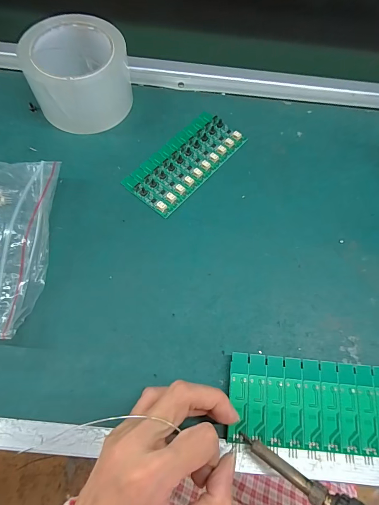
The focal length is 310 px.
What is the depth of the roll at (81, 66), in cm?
33.4
